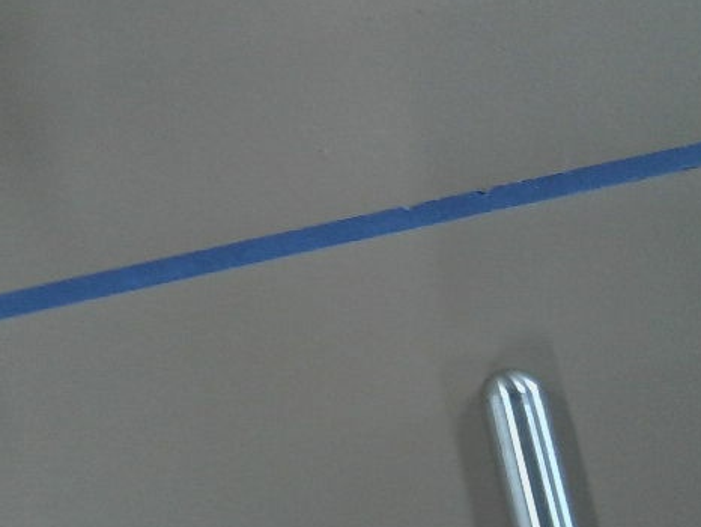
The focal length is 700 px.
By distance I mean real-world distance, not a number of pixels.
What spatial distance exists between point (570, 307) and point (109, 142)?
19.8cm

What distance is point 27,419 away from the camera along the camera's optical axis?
0.879 ft

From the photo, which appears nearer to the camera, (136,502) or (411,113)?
(136,502)

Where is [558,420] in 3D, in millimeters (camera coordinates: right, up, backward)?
(84, -64, -282)

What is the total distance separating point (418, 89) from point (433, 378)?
118 millimetres

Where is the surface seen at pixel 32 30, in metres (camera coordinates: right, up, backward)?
(-0.127, 0.093, -0.281)

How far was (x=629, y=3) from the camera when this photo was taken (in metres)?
0.300

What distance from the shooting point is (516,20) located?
29.6cm

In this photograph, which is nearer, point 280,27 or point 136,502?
point 136,502

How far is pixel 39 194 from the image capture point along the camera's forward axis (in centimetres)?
27.6

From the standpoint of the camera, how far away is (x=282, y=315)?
278mm

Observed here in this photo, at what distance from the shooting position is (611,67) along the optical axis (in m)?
0.297

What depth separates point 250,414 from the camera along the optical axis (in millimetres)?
274

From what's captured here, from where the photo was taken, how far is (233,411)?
0.898ft

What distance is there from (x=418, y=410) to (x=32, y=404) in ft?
0.499

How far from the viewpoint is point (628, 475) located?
28.3 centimetres

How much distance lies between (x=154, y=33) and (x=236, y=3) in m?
0.035

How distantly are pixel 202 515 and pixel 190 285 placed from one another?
0.091 meters

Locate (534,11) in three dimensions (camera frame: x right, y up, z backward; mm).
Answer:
(76, 104, -297)

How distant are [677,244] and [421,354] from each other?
116 millimetres
